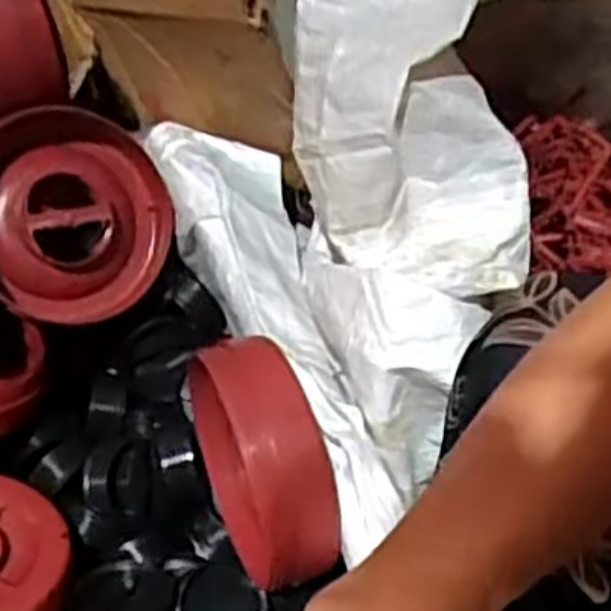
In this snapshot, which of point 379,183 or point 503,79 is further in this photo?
point 503,79

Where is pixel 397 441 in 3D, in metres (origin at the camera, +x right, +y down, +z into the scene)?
(0.057, 0.084, 0.601)

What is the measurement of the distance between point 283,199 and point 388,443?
32.0 centimetres

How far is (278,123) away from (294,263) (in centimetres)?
13.7

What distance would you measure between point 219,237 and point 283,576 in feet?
0.93

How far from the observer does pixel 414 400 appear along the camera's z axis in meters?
0.61

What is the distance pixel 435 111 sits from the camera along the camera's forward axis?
2.032ft

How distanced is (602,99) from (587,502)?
27.44 inches

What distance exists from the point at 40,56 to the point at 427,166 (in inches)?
12.84

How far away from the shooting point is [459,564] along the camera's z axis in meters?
0.32

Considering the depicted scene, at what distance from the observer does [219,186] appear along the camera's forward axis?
0.80m

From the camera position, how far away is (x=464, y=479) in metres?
0.34

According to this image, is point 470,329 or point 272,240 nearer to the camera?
point 470,329

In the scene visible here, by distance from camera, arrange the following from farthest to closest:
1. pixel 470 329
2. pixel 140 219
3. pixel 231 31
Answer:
pixel 140 219, pixel 231 31, pixel 470 329

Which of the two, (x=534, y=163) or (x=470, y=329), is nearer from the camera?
(x=470, y=329)

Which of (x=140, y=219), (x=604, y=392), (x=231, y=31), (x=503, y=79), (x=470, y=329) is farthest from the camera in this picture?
(x=503, y=79)

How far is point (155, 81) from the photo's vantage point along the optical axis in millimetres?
867

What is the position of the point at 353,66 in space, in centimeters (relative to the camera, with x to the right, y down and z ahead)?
(3.0, -14.4, 62.1)

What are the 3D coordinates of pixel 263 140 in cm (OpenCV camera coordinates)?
(-3.5, -14.0, 87.6)

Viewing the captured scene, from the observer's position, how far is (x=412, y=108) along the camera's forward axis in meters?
0.62

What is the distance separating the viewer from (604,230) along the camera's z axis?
0.78m

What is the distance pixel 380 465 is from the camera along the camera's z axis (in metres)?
0.59

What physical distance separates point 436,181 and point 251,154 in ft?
0.91
